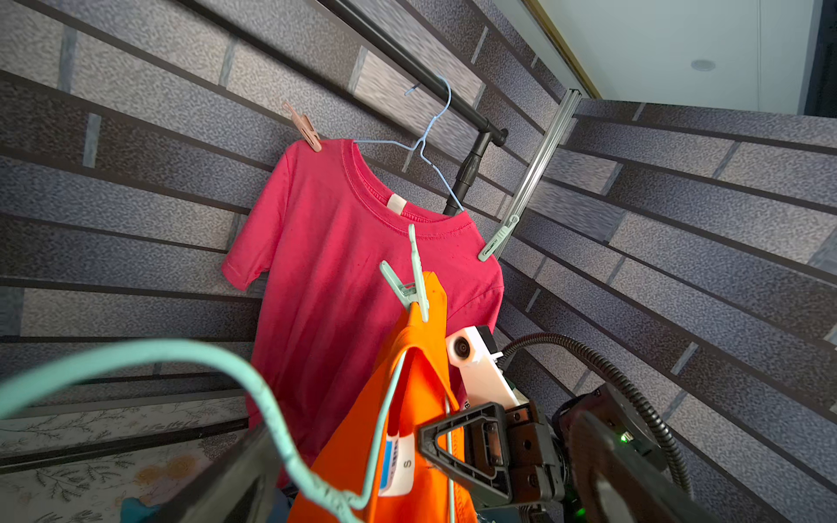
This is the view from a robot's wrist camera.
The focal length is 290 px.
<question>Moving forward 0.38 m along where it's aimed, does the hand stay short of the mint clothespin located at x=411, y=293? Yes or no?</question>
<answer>no</answer>
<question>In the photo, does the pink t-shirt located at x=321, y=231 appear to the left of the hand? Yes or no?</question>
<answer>yes</answer>
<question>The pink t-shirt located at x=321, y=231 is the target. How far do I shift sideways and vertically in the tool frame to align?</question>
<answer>17.0 cm to the left, then 9.5 cm down</answer>
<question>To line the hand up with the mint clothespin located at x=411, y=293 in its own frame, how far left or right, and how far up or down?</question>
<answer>1.2 cm to the left, then 8.1 cm down</answer>
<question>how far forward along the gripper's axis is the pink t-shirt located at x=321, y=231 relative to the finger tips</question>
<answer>~39.6 cm</answer>
